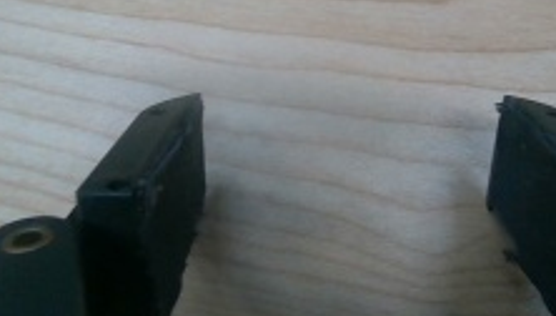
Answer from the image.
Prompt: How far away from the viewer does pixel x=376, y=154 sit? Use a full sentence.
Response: The range from the camera to pixel x=376, y=154 is 11.6 cm.

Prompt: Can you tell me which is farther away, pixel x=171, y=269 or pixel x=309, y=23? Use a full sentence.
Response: As for pixel x=171, y=269 and pixel x=309, y=23, the farther away is pixel x=309, y=23.

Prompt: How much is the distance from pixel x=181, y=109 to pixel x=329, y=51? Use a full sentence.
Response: A straight line from pixel x=181, y=109 to pixel x=329, y=51 would be 5.0 cm long.

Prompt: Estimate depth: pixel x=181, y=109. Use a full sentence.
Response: Pixel x=181, y=109 lies at roughly 8.9 cm from the camera.

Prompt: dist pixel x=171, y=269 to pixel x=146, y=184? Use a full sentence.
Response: The actual distance between pixel x=171, y=269 and pixel x=146, y=184 is close to 1.6 cm.

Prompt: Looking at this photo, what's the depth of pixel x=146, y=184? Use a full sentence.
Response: Pixel x=146, y=184 appears at a camera distance of 6.9 cm.

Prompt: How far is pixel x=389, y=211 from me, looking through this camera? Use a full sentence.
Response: The depth of pixel x=389, y=211 is 11.0 cm.

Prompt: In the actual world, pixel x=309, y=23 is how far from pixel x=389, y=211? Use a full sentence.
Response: The distance of pixel x=309, y=23 from pixel x=389, y=211 is about 5.0 cm.

